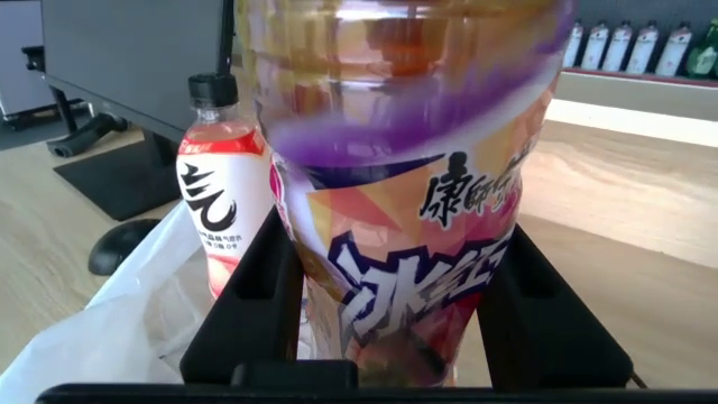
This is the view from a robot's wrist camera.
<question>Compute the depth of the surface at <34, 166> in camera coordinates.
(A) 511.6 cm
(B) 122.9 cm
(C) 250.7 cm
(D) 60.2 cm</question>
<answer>(D) 60.2 cm</answer>
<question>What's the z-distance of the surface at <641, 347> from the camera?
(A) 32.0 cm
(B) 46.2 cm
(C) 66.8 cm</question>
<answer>(A) 32.0 cm</answer>
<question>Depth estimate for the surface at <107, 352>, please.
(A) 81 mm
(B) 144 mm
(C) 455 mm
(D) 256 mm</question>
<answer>(D) 256 mm</answer>
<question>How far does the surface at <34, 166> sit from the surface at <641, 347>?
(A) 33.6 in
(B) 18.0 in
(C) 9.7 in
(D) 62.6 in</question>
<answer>(A) 33.6 in</answer>
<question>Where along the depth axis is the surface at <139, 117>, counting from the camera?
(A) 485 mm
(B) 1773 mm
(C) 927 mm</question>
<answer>(A) 485 mm</answer>
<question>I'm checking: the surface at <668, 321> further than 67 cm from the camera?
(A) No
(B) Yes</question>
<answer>(A) No</answer>
